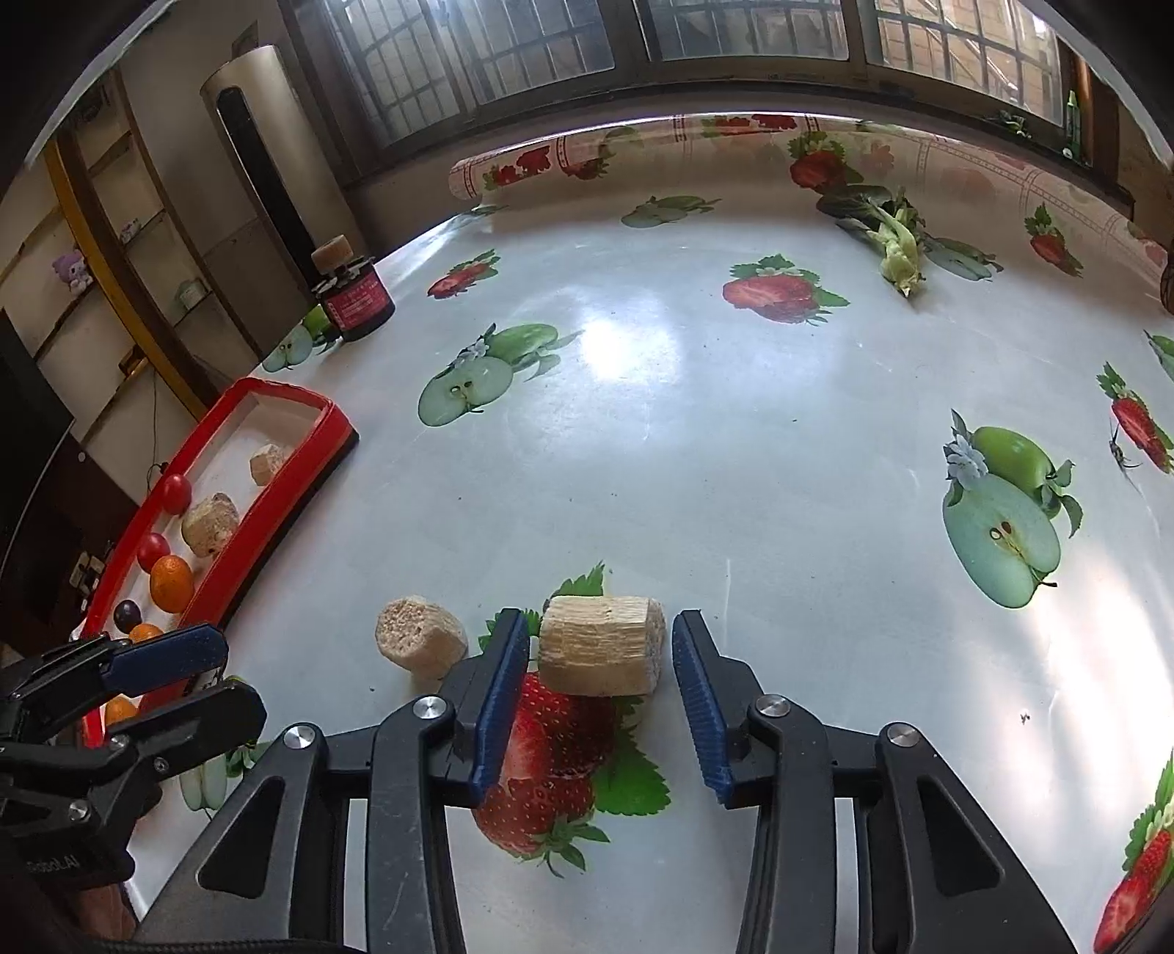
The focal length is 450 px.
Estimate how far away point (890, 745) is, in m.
0.06
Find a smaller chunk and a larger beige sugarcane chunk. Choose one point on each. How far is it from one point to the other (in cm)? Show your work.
Smaller chunk: at (417, 634), depth ≈ 12.3 cm
Larger beige sugarcane chunk: at (596, 643), depth ≈ 11.1 cm
Gap across the image ≈ 5.4 cm
Depth gap = 12.3 − 11.1 = 1.2 cm
Straight-line distance = √(gap across the image² + depth gap²) = √(5.4² + 1.2²) = 5.5 cm
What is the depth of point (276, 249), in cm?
136.6
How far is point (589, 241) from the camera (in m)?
0.33
